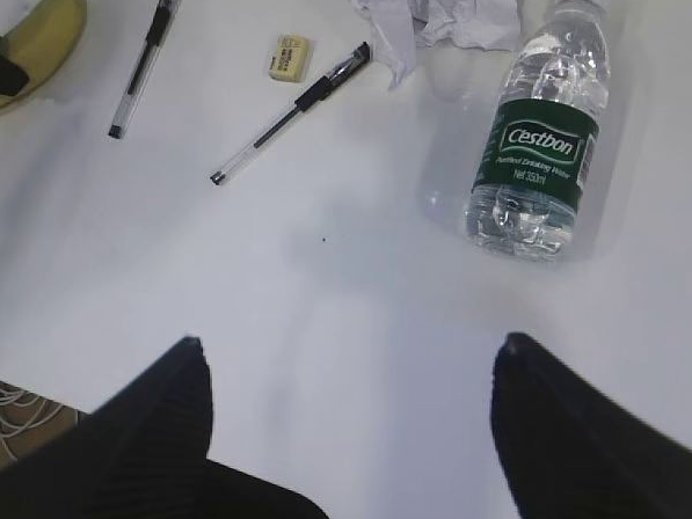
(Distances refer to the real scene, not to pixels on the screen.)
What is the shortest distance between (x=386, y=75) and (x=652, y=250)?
210mm

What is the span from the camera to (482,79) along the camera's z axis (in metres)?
0.388

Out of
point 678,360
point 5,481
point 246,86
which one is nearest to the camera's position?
point 5,481

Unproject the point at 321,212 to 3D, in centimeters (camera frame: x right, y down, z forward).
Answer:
(-1.7, -3.3, 39.5)

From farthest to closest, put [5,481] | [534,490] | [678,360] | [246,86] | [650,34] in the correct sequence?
[246,86] → [650,34] → [678,360] → [534,490] → [5,481]

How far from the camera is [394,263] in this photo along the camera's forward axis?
0.376 metres

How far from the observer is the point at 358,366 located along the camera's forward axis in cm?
36.8

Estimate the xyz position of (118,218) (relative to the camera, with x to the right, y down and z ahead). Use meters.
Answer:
(-0.172, -0.031, 0.433)

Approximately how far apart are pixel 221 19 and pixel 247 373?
0.910ft

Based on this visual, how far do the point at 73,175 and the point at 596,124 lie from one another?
0.380m

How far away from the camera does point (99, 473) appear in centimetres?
7.3

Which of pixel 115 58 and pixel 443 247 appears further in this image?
pixel 115 58

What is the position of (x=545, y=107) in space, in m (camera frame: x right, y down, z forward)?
(0.112, -0.086, 0.315)

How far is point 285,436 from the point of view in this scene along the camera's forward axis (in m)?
0.371

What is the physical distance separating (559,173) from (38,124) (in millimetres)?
408

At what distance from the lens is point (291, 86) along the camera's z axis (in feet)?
1.384

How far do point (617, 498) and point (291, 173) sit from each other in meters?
0.356

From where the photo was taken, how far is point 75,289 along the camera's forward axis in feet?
1.410

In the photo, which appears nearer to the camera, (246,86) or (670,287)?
(670,287)

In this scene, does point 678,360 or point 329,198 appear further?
point 329,198

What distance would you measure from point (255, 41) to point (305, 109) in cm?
7.9

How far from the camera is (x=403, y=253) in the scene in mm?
376

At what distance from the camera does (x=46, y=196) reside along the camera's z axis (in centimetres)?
45.3
